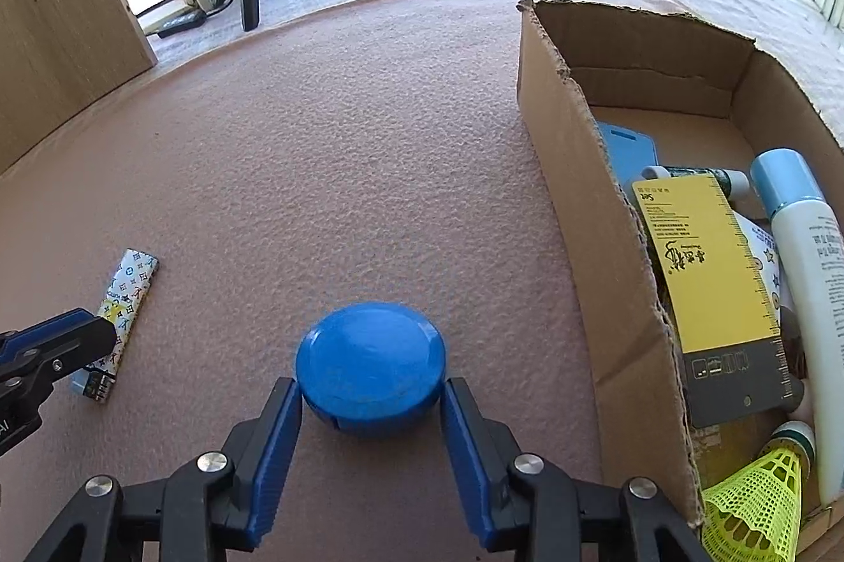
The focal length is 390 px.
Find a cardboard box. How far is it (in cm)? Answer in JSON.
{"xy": [558, 131], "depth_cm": 12.5}
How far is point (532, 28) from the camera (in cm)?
12.2
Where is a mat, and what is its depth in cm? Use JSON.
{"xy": [336, 162], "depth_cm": 19.3}
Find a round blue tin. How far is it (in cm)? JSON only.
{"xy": [370, 373], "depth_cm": 11.5}
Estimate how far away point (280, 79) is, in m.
0.24
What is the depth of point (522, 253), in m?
0.15
